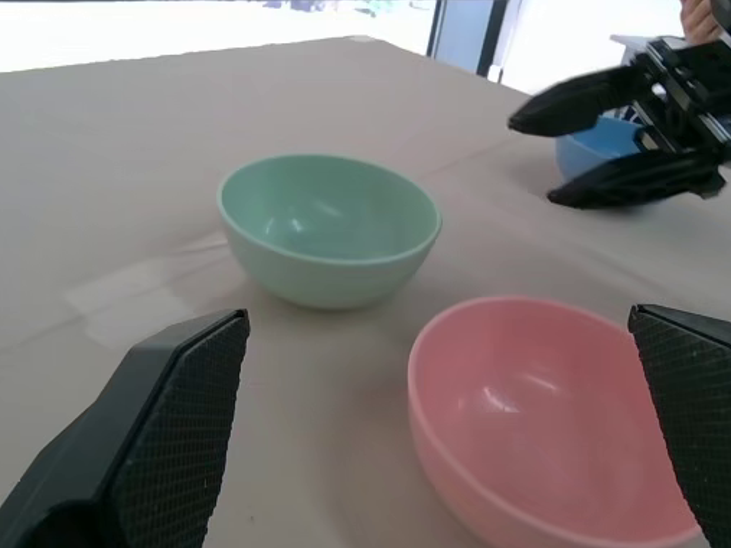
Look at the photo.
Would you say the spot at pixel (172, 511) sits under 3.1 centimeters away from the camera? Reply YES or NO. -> NO
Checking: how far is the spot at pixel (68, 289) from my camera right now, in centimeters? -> 34 centimeters
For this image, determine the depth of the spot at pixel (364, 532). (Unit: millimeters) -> 229 millimeters
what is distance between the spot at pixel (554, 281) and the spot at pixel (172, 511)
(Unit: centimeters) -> 36 centimeters
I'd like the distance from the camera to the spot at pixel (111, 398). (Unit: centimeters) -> 7 centimeters
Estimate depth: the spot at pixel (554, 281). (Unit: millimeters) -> 397 millimeters
